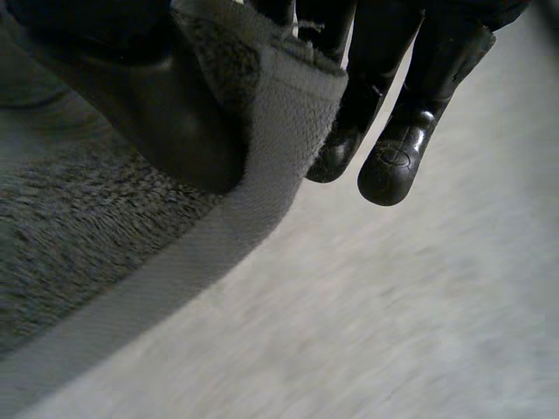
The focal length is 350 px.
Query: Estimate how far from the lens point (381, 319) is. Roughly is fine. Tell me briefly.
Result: The camera is 0.59 m from point (381, 319).
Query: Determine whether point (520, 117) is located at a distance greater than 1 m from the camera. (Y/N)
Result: N
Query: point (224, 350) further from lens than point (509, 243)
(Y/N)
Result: N
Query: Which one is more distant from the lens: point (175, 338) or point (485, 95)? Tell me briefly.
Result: That would be point (485, 95).
